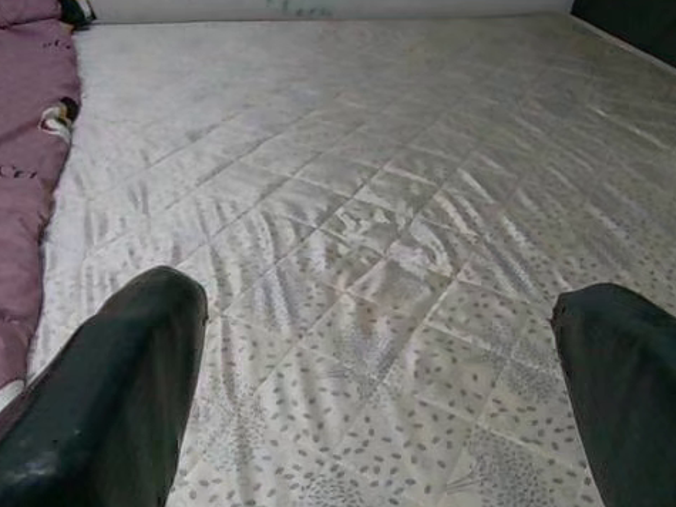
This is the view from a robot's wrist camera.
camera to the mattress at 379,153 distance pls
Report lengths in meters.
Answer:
~0.928 m
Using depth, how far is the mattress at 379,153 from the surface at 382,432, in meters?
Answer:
~0.521 m
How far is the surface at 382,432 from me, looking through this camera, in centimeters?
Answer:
~51.7 cm
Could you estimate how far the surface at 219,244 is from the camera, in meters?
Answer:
~0.713 m
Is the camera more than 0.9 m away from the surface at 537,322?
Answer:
no
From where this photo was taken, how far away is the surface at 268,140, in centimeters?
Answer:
~93.7 cm
